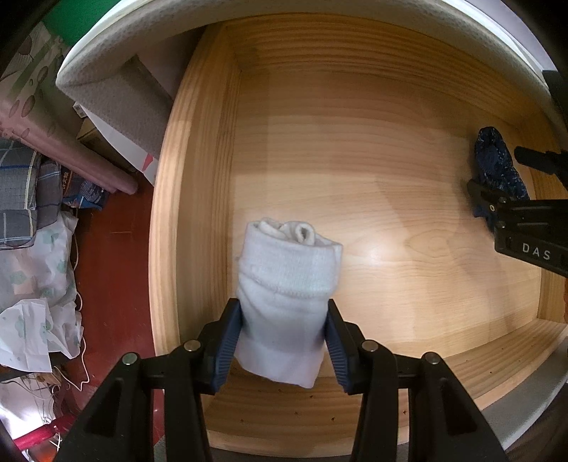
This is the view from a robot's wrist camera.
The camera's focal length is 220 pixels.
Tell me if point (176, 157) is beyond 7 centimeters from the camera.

Yep.

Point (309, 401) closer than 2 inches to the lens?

Nope.

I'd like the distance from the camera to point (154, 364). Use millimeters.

66

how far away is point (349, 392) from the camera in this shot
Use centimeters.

6.2

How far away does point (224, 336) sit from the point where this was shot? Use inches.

3.2

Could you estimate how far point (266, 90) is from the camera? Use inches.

6.5

